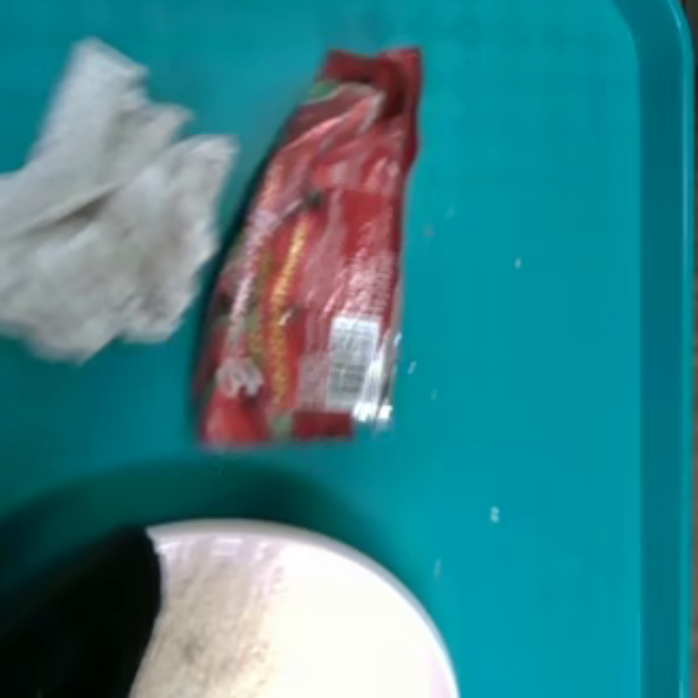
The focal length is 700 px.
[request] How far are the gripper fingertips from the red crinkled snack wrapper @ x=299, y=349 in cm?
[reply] 13.3 centimeters
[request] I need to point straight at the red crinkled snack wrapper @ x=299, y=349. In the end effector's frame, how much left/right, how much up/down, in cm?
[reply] 4.5 centimeters left, 3.3 centimeters down
